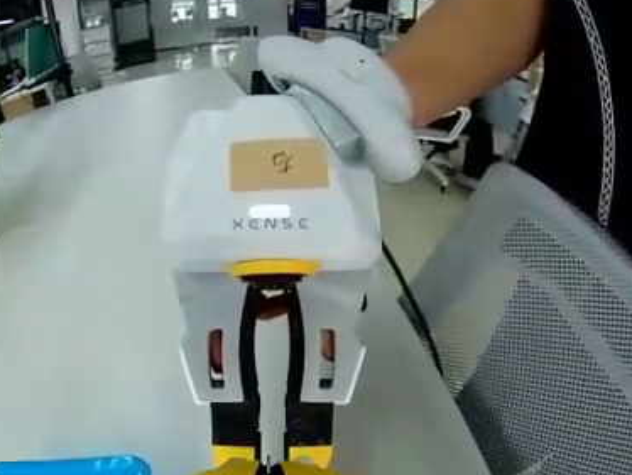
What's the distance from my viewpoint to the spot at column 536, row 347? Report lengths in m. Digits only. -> 0.239
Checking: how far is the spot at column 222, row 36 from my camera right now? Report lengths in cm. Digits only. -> 482.0
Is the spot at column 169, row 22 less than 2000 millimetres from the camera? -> nope
